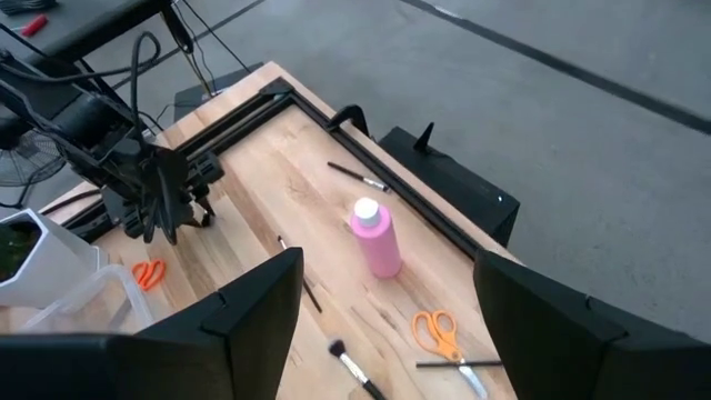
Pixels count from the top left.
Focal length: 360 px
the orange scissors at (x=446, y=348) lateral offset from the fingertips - right: 10.5cm
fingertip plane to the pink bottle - 28.3cm
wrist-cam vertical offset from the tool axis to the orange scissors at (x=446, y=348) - down: 28.4cm
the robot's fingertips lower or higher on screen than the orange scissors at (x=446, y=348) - higher
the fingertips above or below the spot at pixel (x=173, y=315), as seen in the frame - above
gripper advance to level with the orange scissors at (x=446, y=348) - 27.2cm
